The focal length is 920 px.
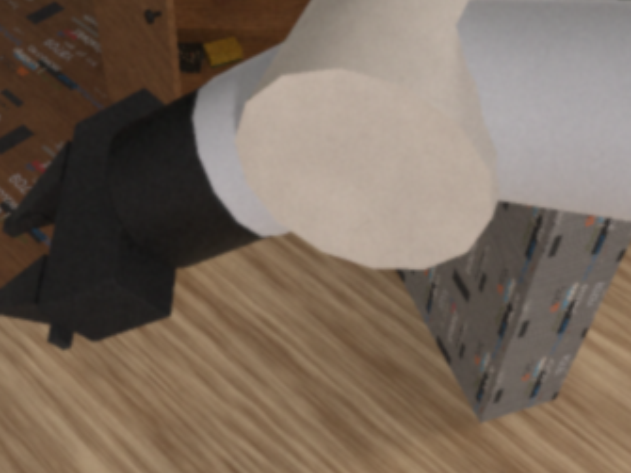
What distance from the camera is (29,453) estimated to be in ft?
1.988

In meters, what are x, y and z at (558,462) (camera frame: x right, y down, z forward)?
(0.160, 0.149, 0.623)

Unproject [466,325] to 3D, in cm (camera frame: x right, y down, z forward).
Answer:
(9.9, 5.8, 61.8)

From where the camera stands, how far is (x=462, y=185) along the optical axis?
0.961ft

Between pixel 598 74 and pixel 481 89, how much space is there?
0.034m

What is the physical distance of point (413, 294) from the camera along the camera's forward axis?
0.697 meters

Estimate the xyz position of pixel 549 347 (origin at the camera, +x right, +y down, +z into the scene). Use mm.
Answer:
(145, 69, 587)

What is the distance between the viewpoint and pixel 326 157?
1.001 ft

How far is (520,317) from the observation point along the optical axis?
1.782 feet

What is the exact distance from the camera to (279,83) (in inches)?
11.36

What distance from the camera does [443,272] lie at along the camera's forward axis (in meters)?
0.631

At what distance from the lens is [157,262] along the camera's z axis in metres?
0.380

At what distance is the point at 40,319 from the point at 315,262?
1.110 feet

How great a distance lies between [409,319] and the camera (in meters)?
0.691
